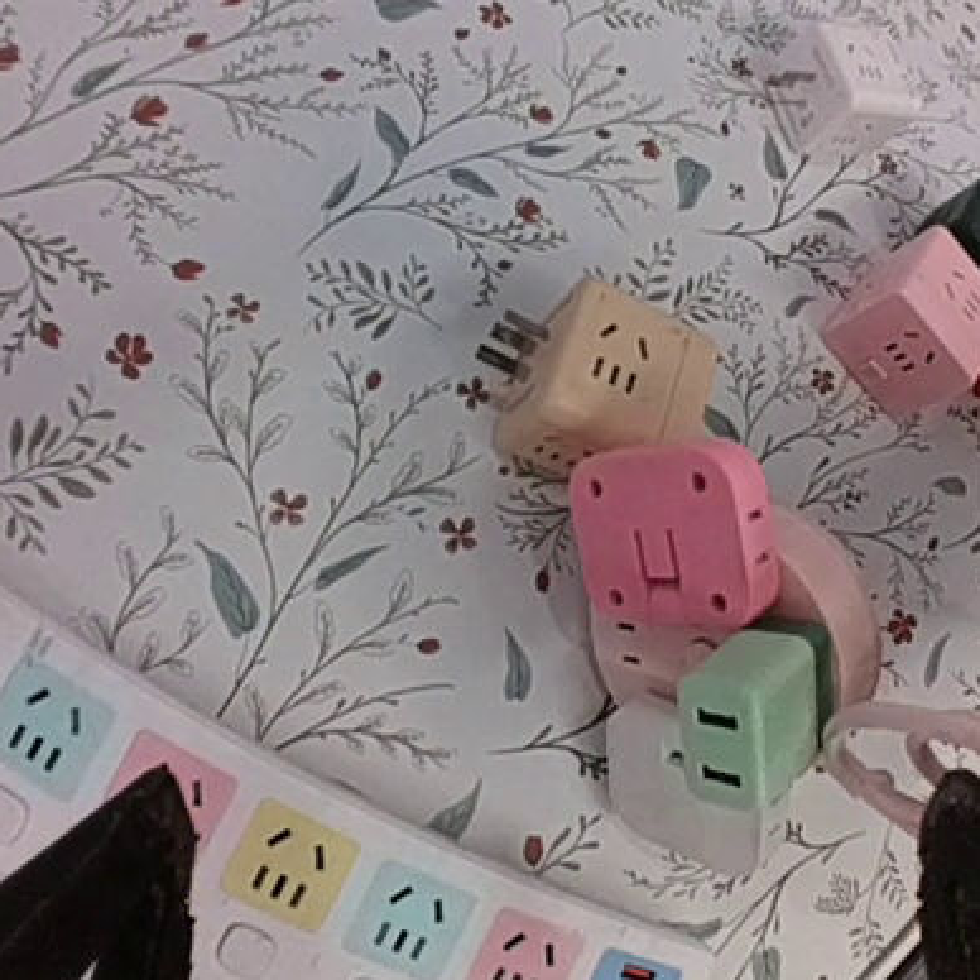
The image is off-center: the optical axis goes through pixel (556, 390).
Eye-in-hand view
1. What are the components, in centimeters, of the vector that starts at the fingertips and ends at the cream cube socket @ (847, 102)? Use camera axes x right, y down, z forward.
[14.4, -19.5, 30.0]
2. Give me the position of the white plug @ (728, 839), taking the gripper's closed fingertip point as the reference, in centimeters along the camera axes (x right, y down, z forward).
[5.5, 9.1, 15.5]
